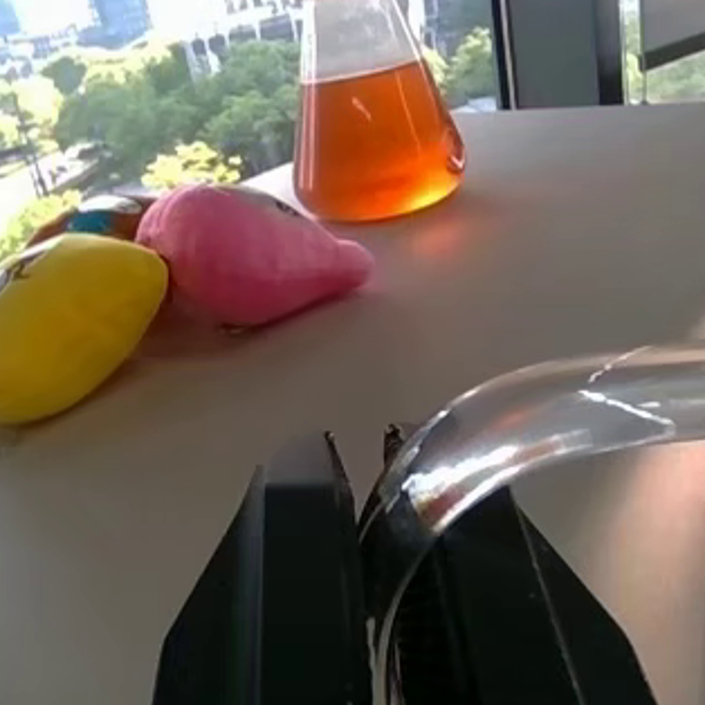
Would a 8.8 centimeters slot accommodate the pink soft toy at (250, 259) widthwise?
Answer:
Yes.
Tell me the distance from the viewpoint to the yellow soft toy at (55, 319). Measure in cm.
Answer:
32.6 centimeters.
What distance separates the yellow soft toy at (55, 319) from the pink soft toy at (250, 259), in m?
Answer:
0.079 meters.
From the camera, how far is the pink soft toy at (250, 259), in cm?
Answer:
35.3 centimeters.
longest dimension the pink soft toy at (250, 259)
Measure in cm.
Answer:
7.7 centimeters.
